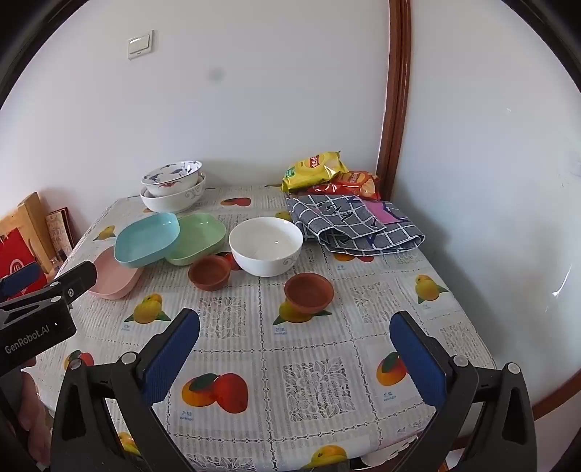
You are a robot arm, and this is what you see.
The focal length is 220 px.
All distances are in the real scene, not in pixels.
* **straight-line distance the spot at (365, 197) to the spot at (304, 258):** 26.0 cm
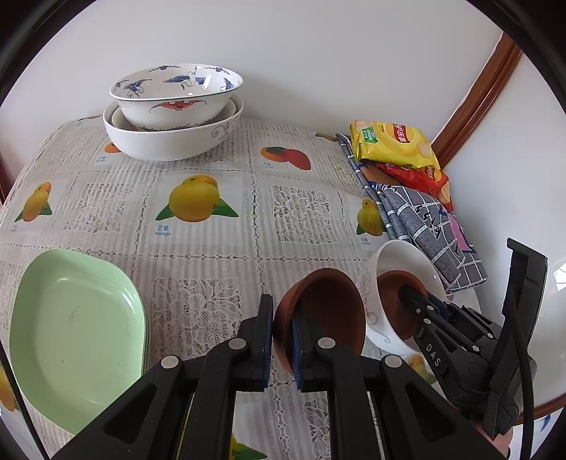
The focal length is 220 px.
* **straight-line distance the spot at (171, 333) to the spot at (379, 101):** 55.3 cm
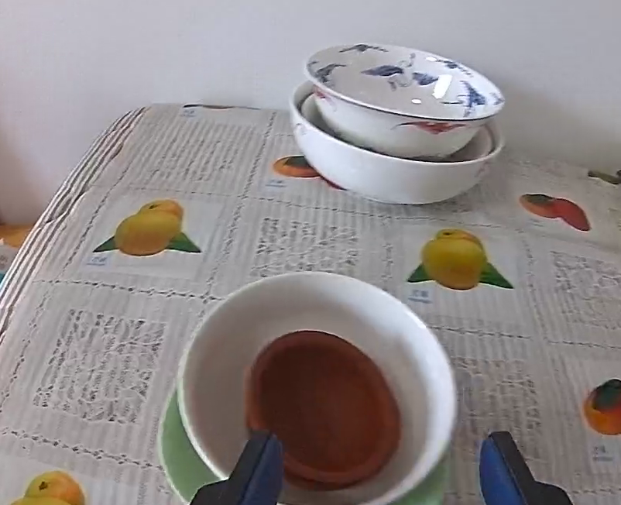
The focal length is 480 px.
* **straight-line distance the spot at (308, 330) to the spot at (407, 289):** 13.3 cm
